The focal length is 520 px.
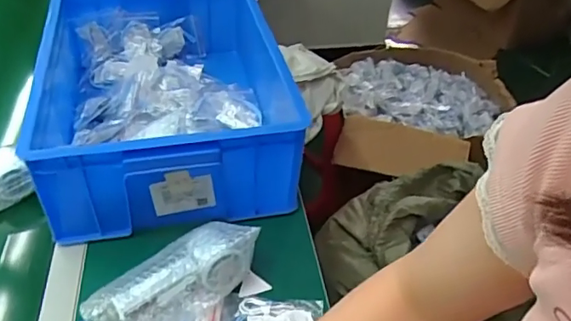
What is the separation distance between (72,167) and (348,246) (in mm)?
654

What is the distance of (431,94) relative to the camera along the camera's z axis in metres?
1.562

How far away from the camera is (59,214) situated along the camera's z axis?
634mm

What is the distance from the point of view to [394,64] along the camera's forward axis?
1.656 metres

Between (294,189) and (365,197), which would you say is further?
(365,197)

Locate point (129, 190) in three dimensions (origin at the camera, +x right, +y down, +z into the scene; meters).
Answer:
(-0.196, 0.037, 0.642)

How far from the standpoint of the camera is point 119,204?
2.115 feet

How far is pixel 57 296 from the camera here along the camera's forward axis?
654 mm

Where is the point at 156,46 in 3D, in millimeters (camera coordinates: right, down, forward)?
(-246, -217, 956)

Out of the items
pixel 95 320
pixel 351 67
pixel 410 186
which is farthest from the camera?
pixel 351 67

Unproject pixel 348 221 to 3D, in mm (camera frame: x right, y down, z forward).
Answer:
(133, 130, 1135)

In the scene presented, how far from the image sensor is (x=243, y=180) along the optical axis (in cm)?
67.0

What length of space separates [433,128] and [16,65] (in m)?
1.171

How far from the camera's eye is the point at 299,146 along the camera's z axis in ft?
2.118

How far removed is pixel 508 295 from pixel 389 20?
223.2 centimetres

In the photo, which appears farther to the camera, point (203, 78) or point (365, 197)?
point (365, 197)

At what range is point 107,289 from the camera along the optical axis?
0.572 metres

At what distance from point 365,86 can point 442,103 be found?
22.9cm

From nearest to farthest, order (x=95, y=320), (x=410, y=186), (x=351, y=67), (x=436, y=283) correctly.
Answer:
(x=436, y=283) < (x=95, y=320) < (x=410, y=186) < (x=351, y=67)

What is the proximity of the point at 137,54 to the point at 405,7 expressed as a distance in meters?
1.882

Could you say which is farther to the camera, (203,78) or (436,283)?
(203,78)

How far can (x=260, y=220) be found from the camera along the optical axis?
0.721 metres

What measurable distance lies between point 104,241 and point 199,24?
459 millimetres
